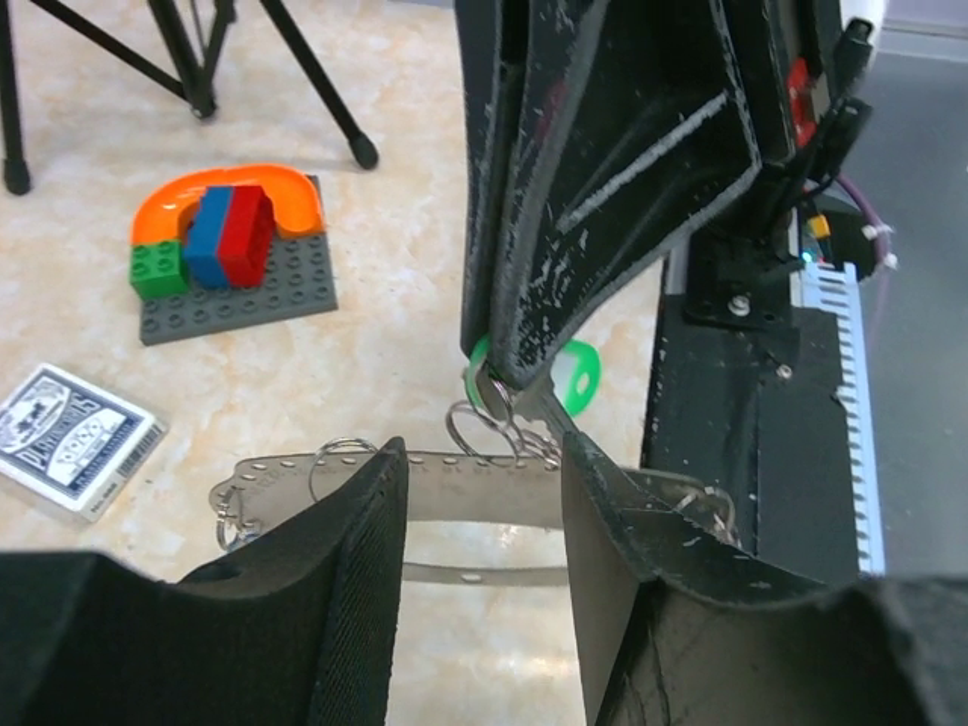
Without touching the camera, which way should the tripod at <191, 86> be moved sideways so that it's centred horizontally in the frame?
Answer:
Right.
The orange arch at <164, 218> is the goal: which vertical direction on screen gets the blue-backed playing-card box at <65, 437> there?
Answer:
Up.
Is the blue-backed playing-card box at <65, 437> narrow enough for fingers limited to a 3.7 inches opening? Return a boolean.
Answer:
True
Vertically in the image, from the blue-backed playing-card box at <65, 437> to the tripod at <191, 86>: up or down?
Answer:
Up.
